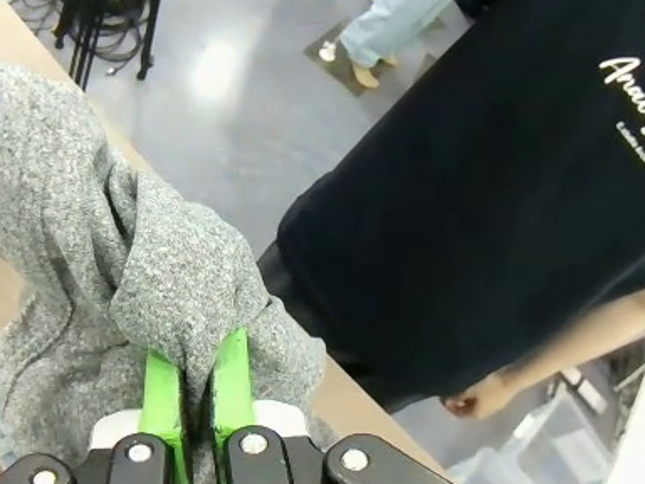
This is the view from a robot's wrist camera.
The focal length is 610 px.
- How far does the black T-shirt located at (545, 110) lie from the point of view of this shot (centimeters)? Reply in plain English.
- It's 46.4 cm away.
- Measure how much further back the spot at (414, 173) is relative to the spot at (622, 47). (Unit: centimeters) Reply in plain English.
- Looks like 16.7 cm.
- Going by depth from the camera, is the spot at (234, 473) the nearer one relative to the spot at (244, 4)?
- Yes.
